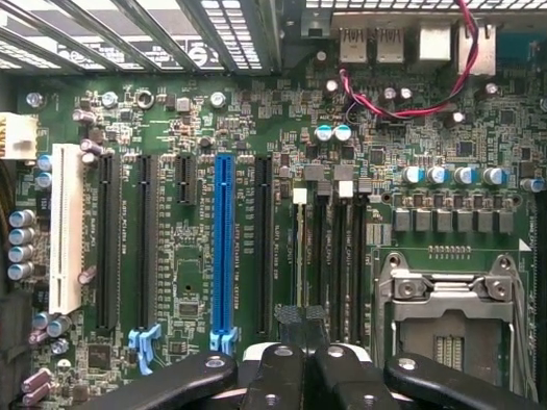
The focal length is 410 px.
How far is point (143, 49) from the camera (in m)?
0.18
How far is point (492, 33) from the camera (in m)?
0.19
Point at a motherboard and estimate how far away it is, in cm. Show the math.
Location: (231, 201)
Opposite edges: (34, 234), (535, 218)
Size in the image = √((535 - 34)² + (234 - 218)²) = 501 px
Actual size ≈ 26.8 cm
Distance from the camera = focal length · actual size / size in the image = 410 · 26.8 / 501 = 21.9 cm
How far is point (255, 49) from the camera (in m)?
0.17
